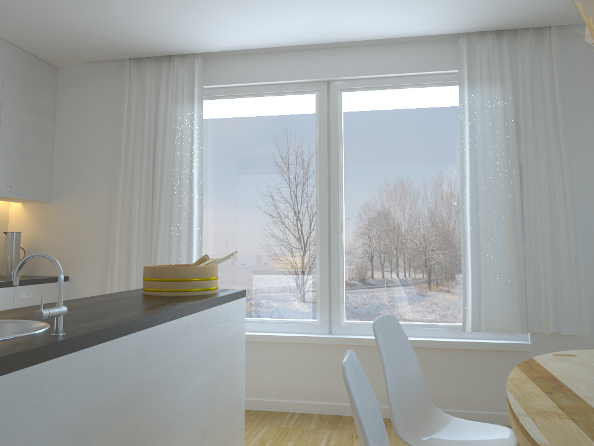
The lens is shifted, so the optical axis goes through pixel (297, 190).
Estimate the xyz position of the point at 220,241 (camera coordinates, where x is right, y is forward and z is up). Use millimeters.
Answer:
(-605, 4044, -404)

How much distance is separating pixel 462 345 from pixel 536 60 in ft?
6.71

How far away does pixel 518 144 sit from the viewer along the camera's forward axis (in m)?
3.58

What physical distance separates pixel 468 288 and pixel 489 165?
33.6 inches

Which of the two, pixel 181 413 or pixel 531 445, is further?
pixel 181 413

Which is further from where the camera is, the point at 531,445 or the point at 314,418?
the point at 314,418

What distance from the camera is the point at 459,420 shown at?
2.11m

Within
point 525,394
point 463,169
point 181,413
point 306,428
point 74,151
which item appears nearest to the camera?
point 525,394

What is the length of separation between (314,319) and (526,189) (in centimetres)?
176

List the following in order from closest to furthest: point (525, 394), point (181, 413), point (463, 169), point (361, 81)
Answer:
point (525, 394) → point (181, 413) → point (463, 169) → point (361, 81)

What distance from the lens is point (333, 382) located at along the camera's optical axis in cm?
367

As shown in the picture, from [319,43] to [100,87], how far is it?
1888mm

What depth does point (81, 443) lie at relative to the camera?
134cm

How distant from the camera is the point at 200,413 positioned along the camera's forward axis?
215 centimetres

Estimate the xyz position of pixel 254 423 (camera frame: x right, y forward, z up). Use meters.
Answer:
(-0.28, 3.47, -1.57)

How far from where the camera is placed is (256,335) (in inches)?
148

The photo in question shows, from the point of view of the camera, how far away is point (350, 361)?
135cm

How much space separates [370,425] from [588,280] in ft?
8.75

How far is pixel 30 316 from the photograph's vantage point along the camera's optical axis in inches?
67.0

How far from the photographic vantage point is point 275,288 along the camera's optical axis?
3919 millimetres

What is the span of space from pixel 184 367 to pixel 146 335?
0.36 metres

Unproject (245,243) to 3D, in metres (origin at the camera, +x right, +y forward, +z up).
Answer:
(-0.41, 4.01, -0.41)
